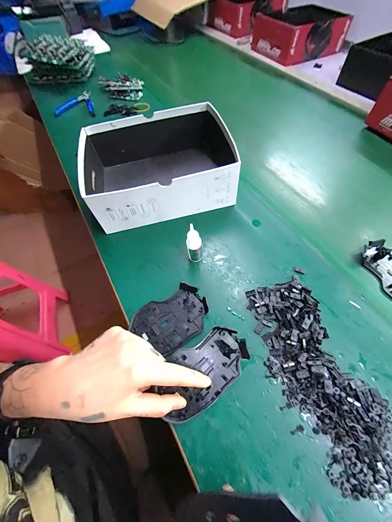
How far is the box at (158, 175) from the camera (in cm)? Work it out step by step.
Edge pixels: (79, 185), (237, 148)
Physical span: about 29.7 cm
Apparent span = sqrt((237 - 79)^2 + (185 - 148)^2) = 162 px
Focal length: about 230 px
Distance from the camera = focal length * physical span / apparent span = 230 * 29.7 / 162 = 42.2 cm
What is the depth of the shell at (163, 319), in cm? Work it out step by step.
Edge pixels: (134, 334), (197, 288)
Physical span: about 10.6 cm
Apparent span = sqrt((197 - 134)^2 + (334 - 288)^2) = 78 px
Distance from the camera = focal length * physical span / apparent span = 230 * 10.6 / 78 = 31.3 cm
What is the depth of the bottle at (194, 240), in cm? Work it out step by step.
Edge pixels: (192, 223), (193, 262)
Physical span: about 5.7 cm
Apparent span = sqrt((193 - 192)^2 + (262 - 223)^2) = 39 px
Distance from the camera = focal length * physical span / apparent span = 230 * 5.7 / 39 = 33.6 cm
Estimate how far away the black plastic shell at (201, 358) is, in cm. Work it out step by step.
Edge pixels: (163, 418), (249, 357)
Physical span: about 12.2 cm
Apparent span = sqrt((249 - 163)^2 + (418 - 357)^2) = 105 px
Distance from the camera = focal length * physical span / apparent span = 230 * 12.2 / 105 = 26.7 cm
